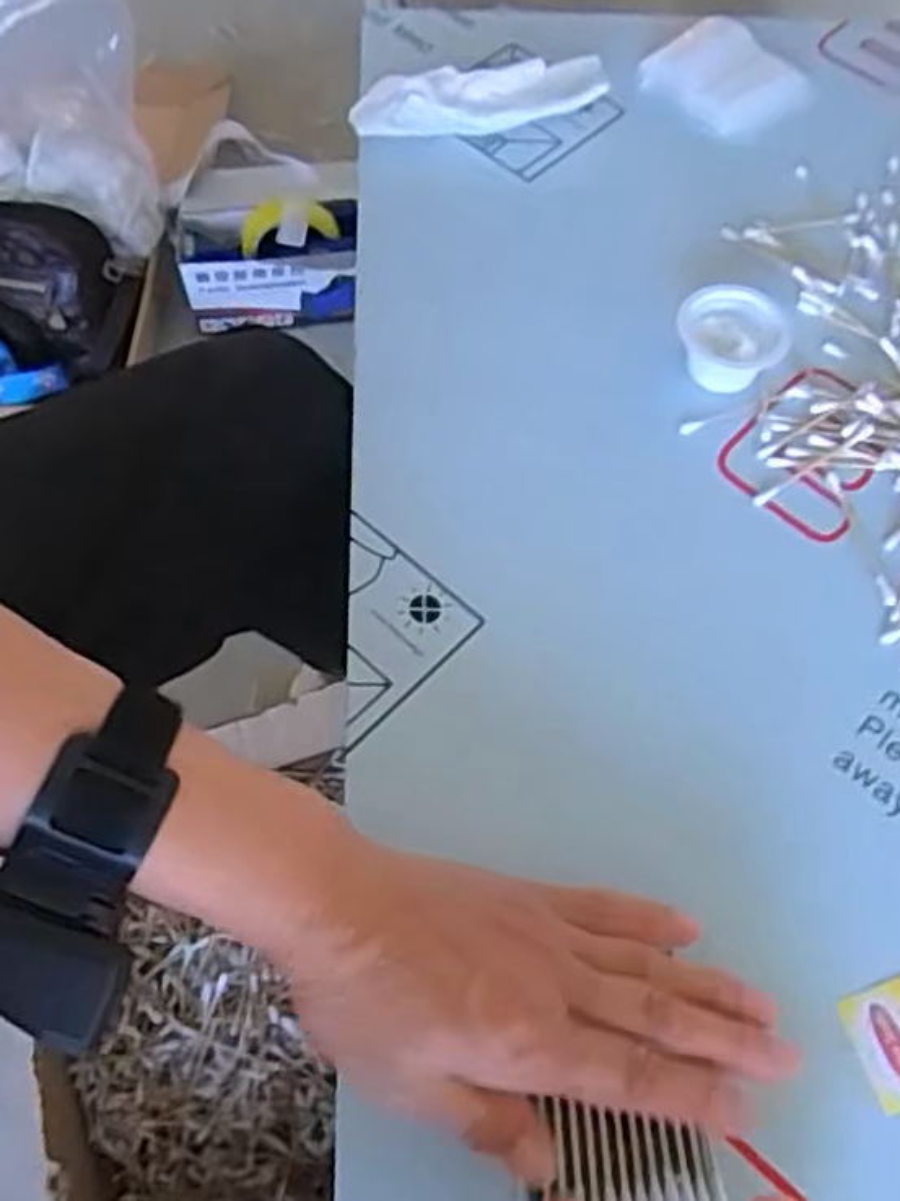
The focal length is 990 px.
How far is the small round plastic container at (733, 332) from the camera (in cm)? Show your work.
Opposite edges: (678, 337), (791, 337)
Actual size ≈ 5.7 cm
Size in the image = 791 - 678 = 113 px
Distance = focal length * actual size / size in the image = 990 * 5.7 / 113 = 49.9 cm
